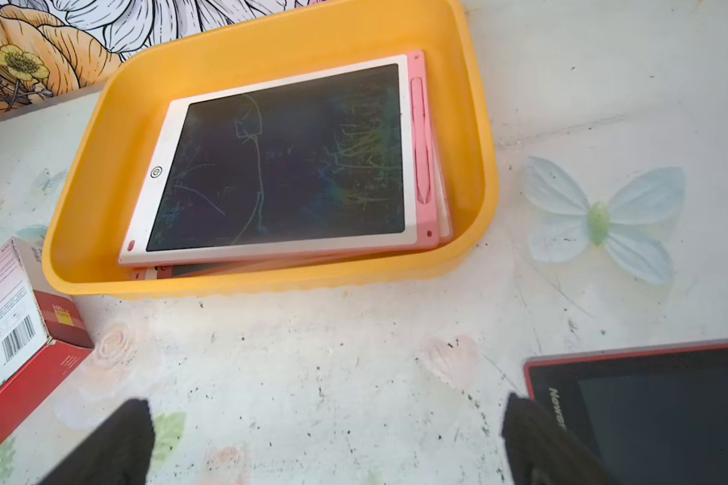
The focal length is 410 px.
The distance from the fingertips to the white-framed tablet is 29 centimetres.
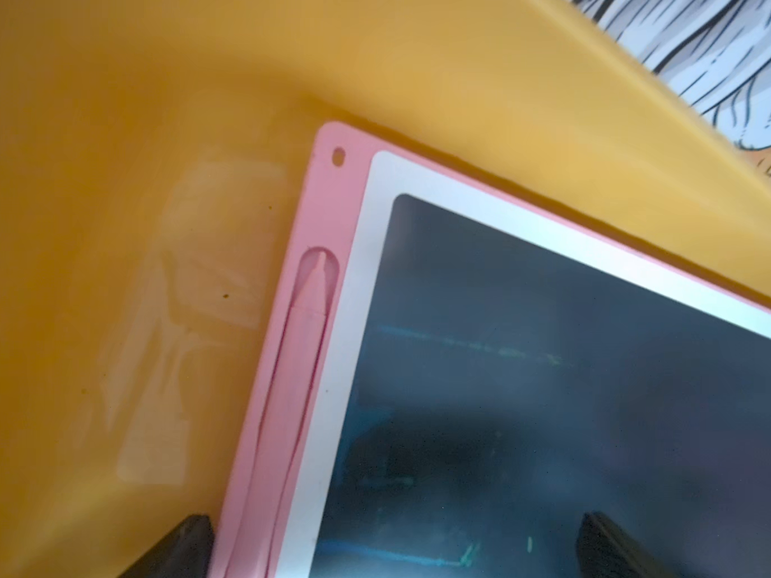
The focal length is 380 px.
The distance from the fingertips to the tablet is 5 centimetres.
